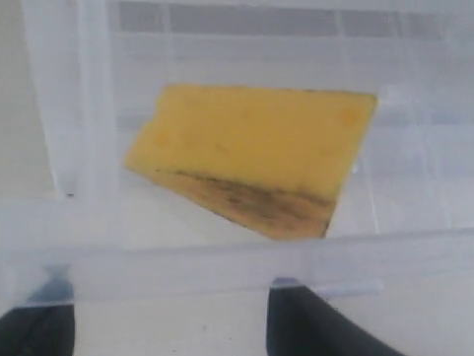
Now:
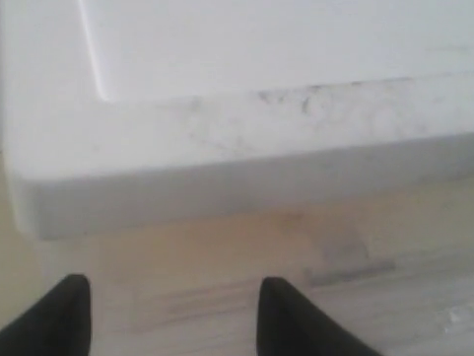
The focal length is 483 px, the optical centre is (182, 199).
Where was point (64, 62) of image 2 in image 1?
out of view
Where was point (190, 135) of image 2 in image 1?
out of view
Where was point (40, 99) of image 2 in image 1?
out of view
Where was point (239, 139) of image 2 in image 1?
out of view
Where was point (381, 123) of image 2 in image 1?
out of view
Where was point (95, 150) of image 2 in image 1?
out of view
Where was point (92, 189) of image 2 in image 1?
out of view
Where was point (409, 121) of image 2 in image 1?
out of view
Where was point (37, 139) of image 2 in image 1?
out of view
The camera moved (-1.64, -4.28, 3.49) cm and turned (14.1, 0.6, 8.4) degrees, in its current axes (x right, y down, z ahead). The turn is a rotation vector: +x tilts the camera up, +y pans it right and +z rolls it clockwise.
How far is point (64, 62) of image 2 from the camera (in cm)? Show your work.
Same point in image 1: out of view, so can't triangulate
Depth ≈ 11.1 cm
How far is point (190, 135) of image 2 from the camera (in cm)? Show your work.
Same point in image 1: out of view, so can't triangulate
Depth ≈ 9.8 cm
